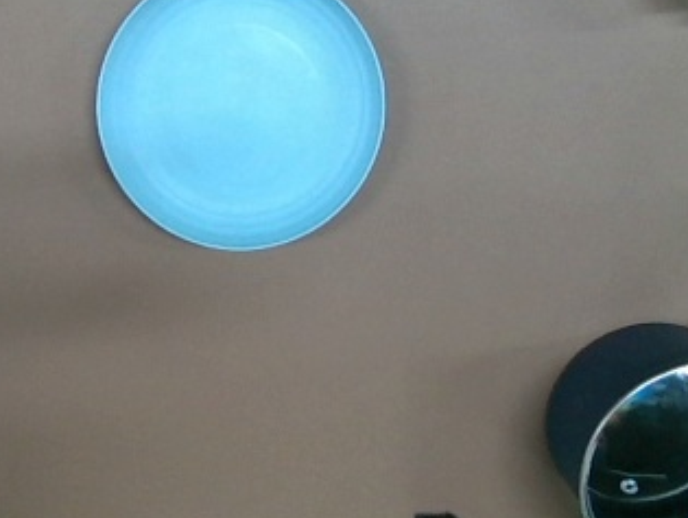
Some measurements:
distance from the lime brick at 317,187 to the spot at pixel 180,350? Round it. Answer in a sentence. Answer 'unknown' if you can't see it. unknown
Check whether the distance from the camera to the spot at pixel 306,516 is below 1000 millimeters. yes
